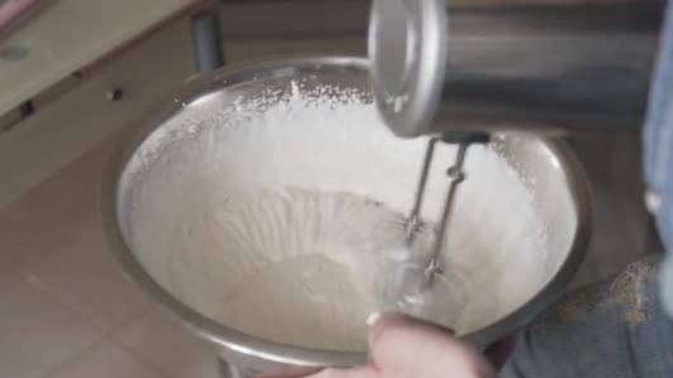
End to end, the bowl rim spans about 10.5 in.
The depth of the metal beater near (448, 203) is 30.5 in.
